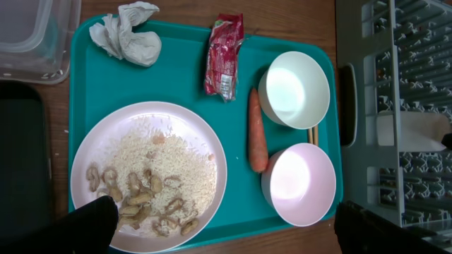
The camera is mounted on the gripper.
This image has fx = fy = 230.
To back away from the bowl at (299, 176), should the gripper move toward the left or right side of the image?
left

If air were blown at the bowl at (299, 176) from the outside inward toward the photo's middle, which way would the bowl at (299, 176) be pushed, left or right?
left

